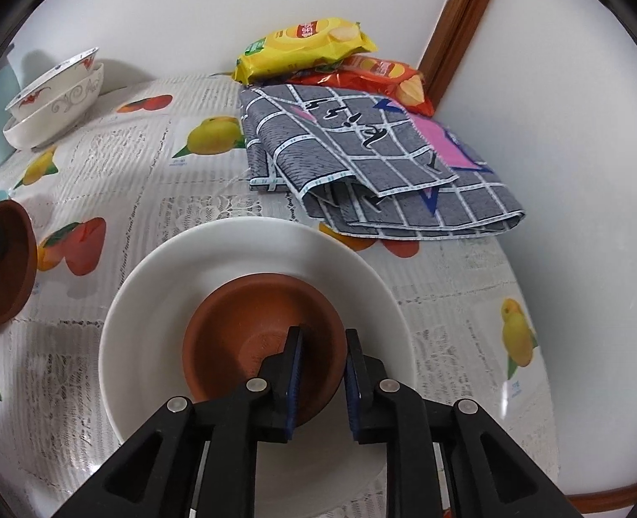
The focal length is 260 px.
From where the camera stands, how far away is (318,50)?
0.803 ft

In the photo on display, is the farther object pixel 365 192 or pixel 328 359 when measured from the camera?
pixel 365 192

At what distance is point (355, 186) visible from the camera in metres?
0.188

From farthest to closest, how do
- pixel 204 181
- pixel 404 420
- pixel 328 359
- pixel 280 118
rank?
pixel 204 181, pixel 280 118, pixel 328 359, pixel 404 420

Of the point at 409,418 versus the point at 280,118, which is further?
the point at 280,118

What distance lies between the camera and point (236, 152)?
0.223 meters

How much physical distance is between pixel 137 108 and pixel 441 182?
382mm

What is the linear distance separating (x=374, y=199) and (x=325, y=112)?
0.106 metres

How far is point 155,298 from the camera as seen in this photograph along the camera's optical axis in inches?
3.60

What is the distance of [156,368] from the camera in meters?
0.086

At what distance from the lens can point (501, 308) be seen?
184 mm

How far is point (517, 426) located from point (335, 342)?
0.602 feet

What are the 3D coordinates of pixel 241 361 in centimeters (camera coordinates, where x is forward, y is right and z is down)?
(11.5, -3.7, 4.9)

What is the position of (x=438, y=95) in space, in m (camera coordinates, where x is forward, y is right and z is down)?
(0.423, 0.251, -0.347)

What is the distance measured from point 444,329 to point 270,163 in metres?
0.177

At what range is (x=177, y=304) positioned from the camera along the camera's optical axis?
0.101m

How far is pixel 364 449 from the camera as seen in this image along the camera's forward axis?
80mm
